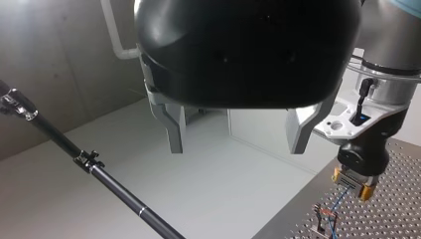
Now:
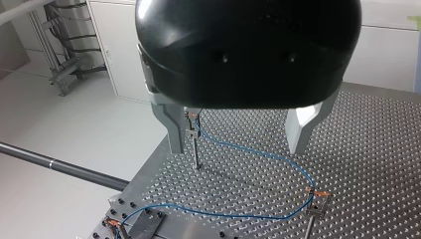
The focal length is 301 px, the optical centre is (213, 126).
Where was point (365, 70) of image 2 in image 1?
out of view
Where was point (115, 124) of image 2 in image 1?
[222, 166]
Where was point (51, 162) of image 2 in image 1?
[142, 210]
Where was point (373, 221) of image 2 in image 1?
out of view
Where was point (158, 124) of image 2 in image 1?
[266, 176]
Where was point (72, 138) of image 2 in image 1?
[179, 171]
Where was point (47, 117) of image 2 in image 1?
[163, 143]
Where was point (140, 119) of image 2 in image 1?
[248, 166]
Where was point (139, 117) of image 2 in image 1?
[248, 163]
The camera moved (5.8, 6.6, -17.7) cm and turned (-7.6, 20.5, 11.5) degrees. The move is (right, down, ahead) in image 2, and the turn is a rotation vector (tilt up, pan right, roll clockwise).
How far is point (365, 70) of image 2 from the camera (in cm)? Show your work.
Same point in image 1: out of view, so can't triangulate
Depth by eye: about 143.3 cm
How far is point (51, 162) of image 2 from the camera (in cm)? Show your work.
Same point in image 1: (142, 210)
Lens distortion: small
Corrected for the turn = (142, 210) rotated by (7.6, -20.5, -11.5) degrees = (35, 203)
Disparity in y = 203 - 162 = 41 px
Pixels from centre = 203 - 126 = 77 px
Depth = (focal length * move down - pixels from centre * move ahead) / disparity = (301 * 6.6 - 77 * (-17.7)) / 41 = (1986.6 - (-1362.9)) / 41 = 3349.5 / 41 = 81.7 cm
